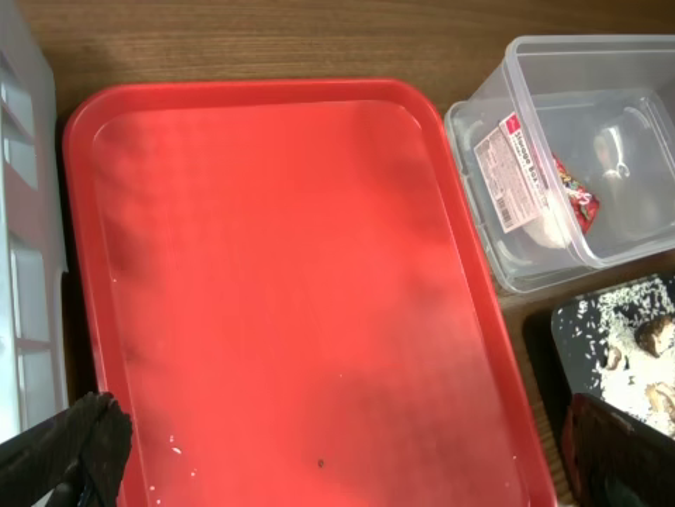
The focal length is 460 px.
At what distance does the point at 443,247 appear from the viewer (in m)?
0.39

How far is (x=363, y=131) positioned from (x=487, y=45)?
0.20m

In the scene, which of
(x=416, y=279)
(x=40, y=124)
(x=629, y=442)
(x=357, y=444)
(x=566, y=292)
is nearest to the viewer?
(x=629, y=442)

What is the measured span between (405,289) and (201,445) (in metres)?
0.19

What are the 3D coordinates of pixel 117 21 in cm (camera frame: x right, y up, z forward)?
(-17.0, 17.9, 35.3)

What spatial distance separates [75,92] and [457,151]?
309 mm

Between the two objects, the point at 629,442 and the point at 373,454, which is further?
the point at 373,454

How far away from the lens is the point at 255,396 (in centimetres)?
31.2

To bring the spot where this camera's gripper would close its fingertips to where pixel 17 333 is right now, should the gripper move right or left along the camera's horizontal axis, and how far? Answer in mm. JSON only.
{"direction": "left", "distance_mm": 141}

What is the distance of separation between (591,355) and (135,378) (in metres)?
0.38

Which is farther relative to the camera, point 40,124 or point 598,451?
point 40,124

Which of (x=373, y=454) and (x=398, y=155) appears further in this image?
(x=398, y=155)

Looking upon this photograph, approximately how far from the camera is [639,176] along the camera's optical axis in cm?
49.5

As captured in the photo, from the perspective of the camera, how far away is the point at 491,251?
395mm

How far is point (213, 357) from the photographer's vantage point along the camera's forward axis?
31.1 centimetres

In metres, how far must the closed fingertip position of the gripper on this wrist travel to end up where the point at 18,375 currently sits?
0.17

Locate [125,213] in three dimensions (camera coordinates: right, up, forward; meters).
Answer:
(-0.146, 0.028, 0.317)

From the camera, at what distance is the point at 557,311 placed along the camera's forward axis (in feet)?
1.34

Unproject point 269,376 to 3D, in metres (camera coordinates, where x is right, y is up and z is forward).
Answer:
(-0.047, -0.086, 0.319)

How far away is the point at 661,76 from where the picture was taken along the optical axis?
1.580 feet

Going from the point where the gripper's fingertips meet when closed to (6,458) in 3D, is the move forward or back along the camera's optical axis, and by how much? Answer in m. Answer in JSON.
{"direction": "back", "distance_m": 0.029}

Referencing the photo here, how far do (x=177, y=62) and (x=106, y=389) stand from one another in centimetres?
24.7

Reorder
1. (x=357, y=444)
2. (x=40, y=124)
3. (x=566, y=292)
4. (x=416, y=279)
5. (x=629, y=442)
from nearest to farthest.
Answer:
(x=629, y=442), (x=40, y=124), (x=357, y=444), (x=416, y=279), (x=566, y=292)

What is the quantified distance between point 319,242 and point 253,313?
7.5 cm

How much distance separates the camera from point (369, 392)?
338 millimetres

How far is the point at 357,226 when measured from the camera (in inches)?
14.65

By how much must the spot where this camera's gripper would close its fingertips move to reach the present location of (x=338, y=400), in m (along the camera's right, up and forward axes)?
(0.000, -0.072, 0.235)
